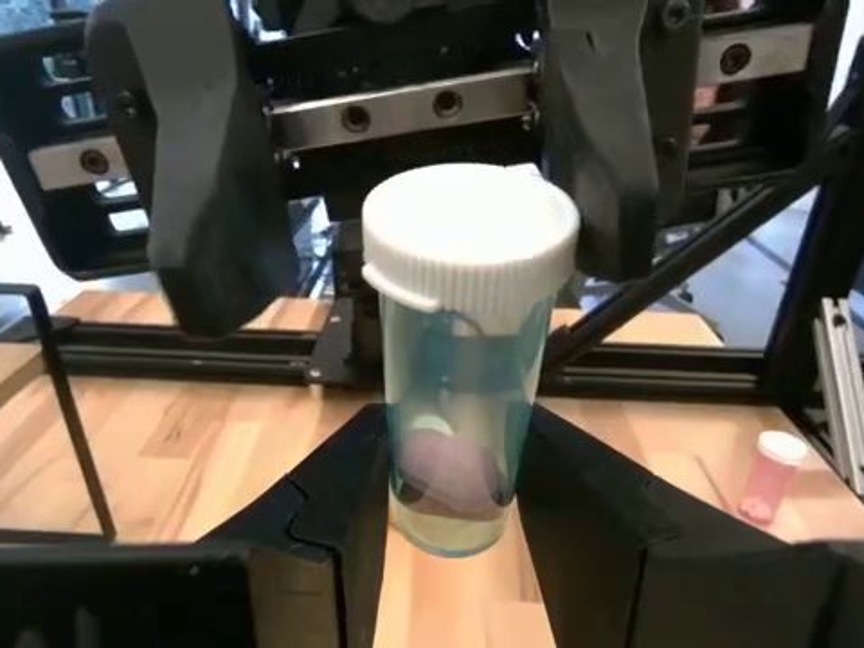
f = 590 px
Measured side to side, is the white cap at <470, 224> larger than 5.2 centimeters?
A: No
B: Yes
A

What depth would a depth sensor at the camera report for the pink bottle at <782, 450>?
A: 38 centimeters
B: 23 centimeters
A

